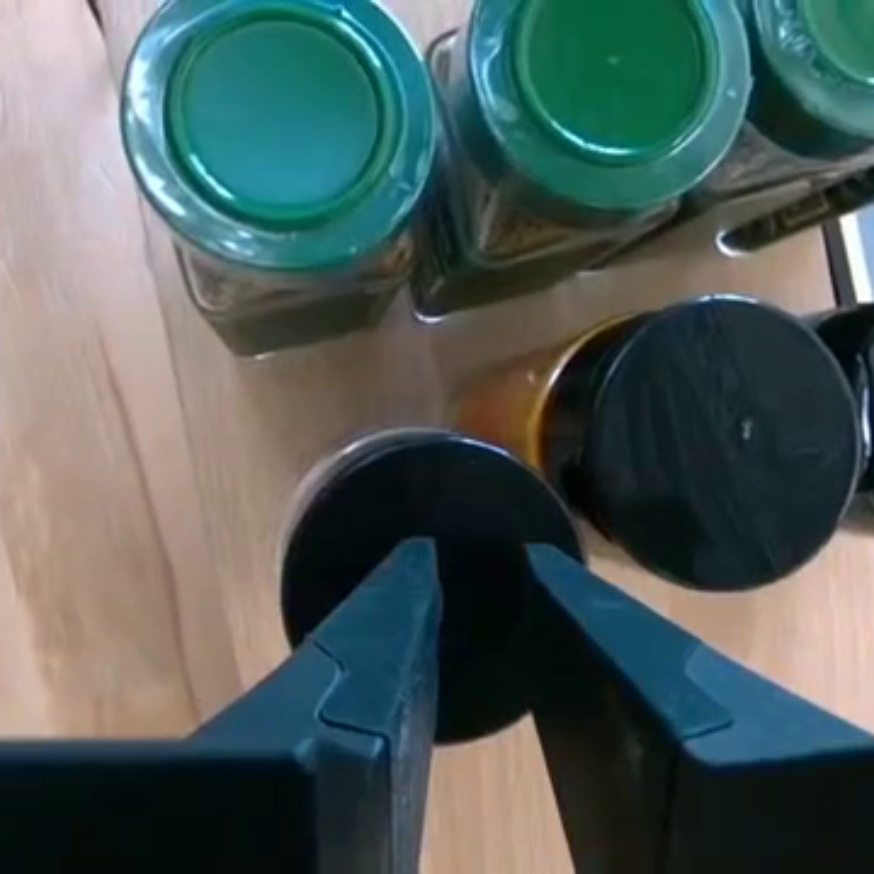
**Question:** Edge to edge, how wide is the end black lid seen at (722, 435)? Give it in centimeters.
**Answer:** 4.0 cm

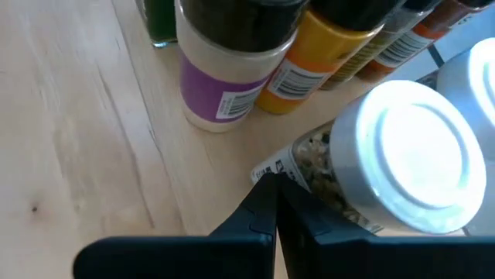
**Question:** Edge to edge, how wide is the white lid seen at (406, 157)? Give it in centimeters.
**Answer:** 4.3 cm

